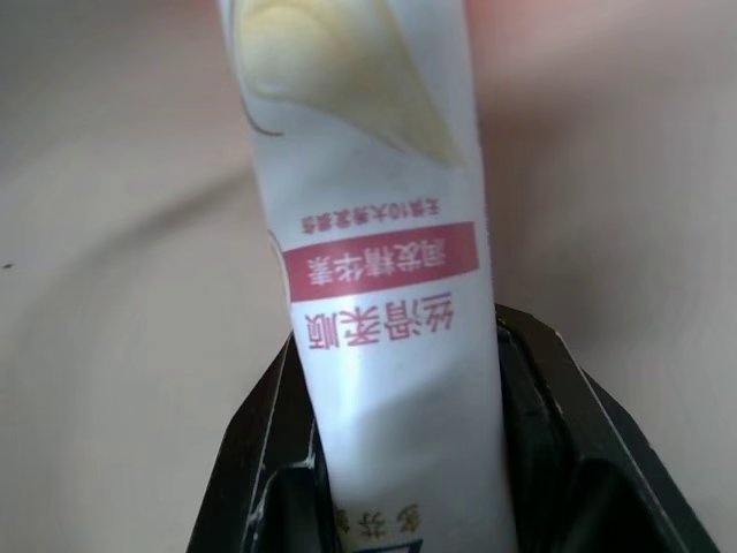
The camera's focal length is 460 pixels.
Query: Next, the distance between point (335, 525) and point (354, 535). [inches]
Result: ~0.1 in
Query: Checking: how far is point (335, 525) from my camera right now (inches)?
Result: ~2.4 in
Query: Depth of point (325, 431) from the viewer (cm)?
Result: ~6.0 cm
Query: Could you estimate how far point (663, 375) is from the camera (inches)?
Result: ~3.5 in
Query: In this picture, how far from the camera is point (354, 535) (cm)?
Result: ~6.1 cm
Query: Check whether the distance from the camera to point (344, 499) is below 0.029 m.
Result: nope
